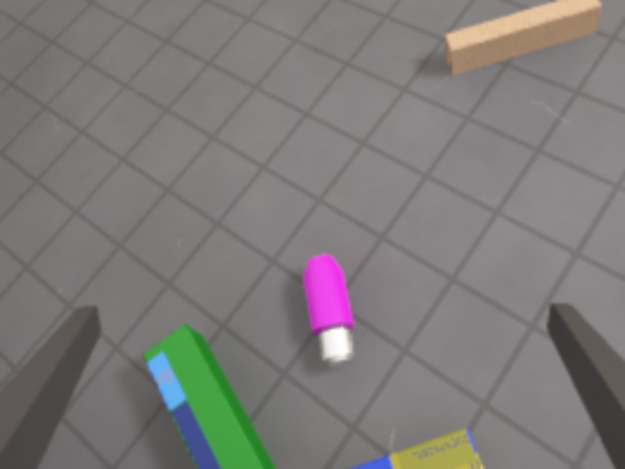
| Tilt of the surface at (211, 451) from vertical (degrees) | 90 degrees |
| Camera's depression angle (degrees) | 63 degrees |
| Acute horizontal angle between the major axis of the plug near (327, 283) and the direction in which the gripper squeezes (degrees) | 80 degrees |
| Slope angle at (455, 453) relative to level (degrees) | 0 degrees |
